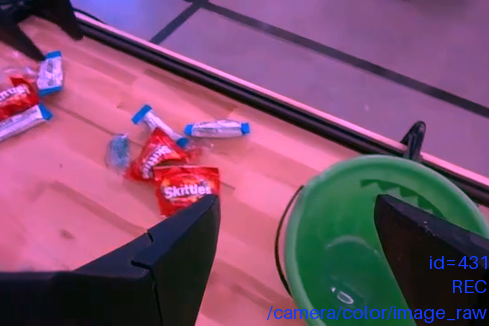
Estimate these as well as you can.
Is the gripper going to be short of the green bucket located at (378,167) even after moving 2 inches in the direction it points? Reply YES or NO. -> YES
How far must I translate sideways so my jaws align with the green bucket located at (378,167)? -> 3.2 inches to the right
